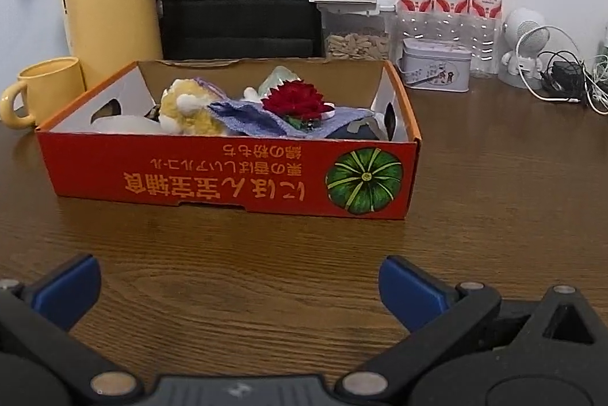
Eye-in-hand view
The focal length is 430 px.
(1) In the real world, how long is the red rose seen at (296,98) in cm? Digits only.
Solution: 5.2
(2) What's the z-distance of the purple cloth seen at (245,117) from the camera in cm? Digits only.
Solution: 35.1
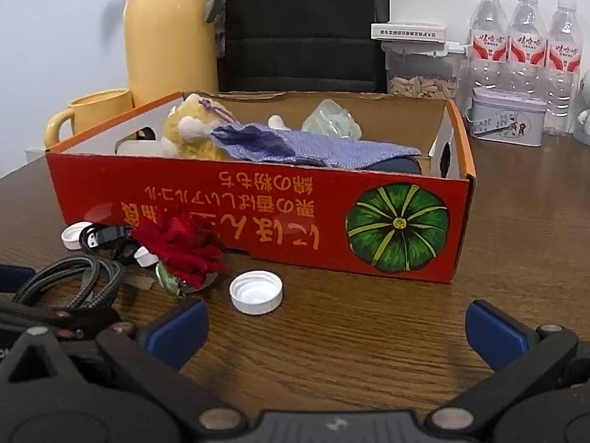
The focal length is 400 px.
(3) What's the z-distance of the white cap seen at (256,292) from the camera in cm? Digits only.
Solution: 21.6
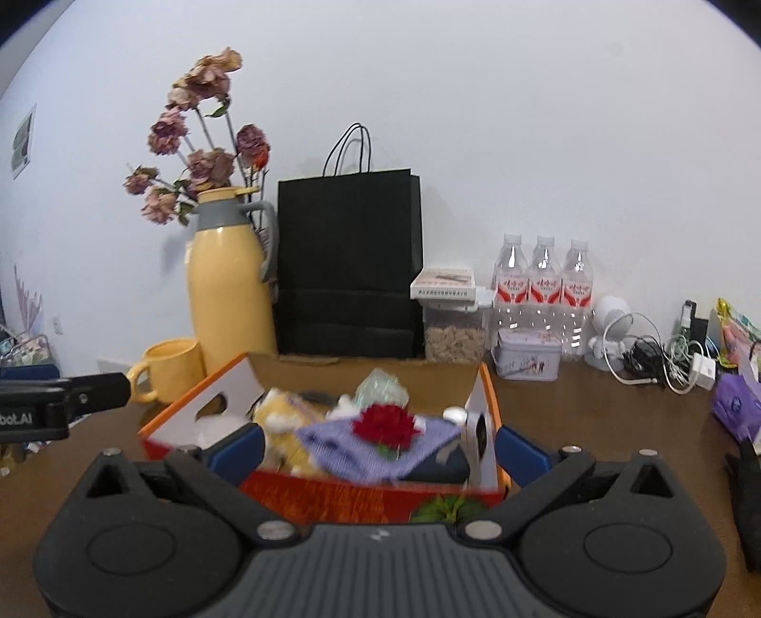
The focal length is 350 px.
(4) What's the z-distance of the box seen at (524,355) from the camera in cm? Digits only.
Solution: 52.8
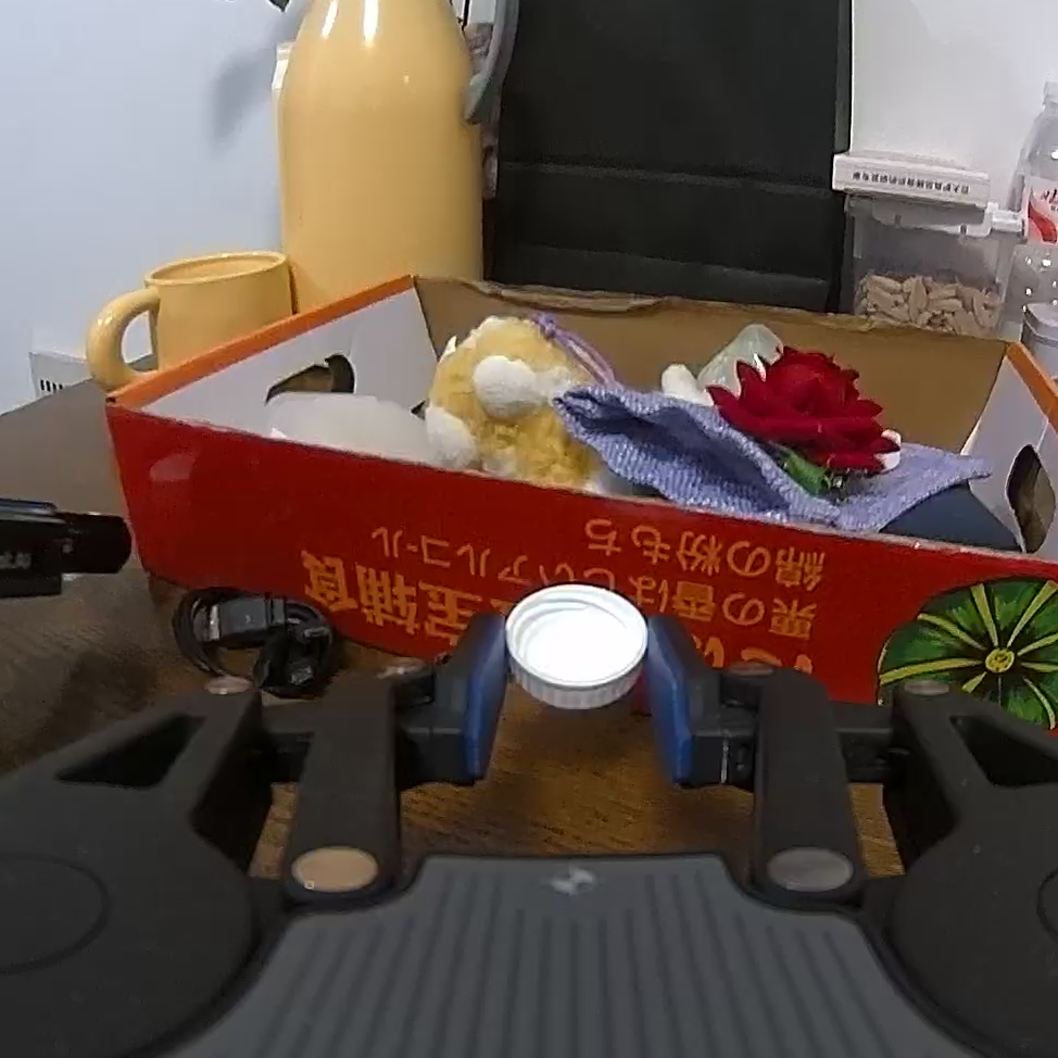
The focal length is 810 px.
(5) What's the z-distance of the cardboard box seen at (402,552) from the camera in cm? Digits only.
Solution: 22.1
